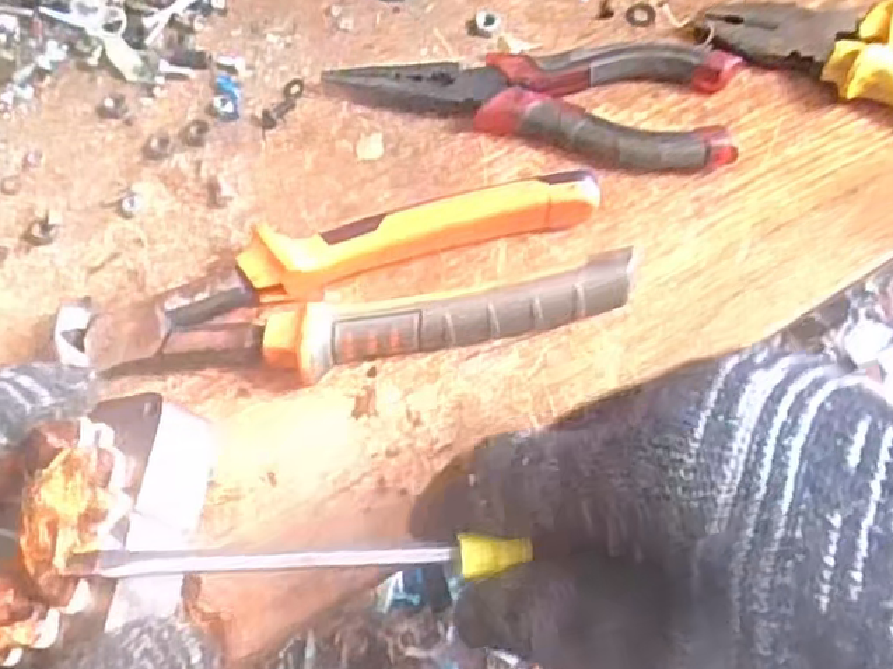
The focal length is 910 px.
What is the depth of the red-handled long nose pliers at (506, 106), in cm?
35.2
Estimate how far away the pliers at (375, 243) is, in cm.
31.8
